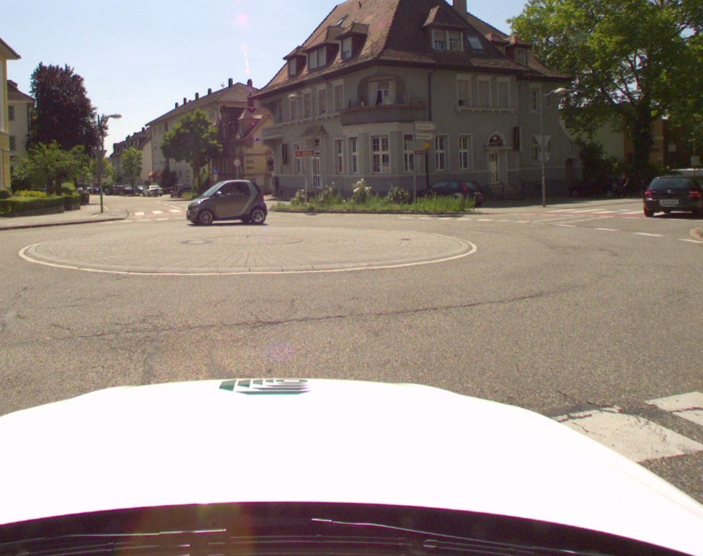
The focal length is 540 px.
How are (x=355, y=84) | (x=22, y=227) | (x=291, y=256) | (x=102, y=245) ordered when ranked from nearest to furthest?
(x=291, y=256) → (x=102, y=245) → (x=22, y=227) → (x=355, y=84)

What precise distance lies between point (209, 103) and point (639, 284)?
2668 inches

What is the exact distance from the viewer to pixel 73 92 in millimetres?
47217

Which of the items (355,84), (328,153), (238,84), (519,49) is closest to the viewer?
(355,84)

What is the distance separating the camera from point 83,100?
4780 centimetres

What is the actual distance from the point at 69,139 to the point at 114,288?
175ft

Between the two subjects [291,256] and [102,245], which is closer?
[291,256]

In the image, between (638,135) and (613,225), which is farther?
(638,135)

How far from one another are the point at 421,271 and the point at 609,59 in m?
37.7

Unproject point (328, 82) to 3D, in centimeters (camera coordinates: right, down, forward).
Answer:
(-158, -1267, 3458)

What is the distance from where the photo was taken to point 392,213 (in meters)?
23.2

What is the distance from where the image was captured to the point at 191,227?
54.7 ft

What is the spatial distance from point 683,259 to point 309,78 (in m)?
28.9

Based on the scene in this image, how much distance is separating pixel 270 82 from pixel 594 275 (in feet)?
128

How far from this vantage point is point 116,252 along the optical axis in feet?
33.2

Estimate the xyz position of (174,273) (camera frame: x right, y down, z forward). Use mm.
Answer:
(-2683, -38, 7912)

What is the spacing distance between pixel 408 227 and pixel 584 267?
8.18 metres

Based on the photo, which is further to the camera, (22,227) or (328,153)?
(328,153)

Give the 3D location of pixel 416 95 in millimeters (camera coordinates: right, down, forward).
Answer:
(3787, -10776, 32196)

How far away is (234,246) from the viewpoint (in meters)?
11.4

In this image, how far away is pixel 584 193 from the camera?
4095cm

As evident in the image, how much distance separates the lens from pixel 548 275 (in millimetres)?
8653

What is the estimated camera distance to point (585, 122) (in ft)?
156
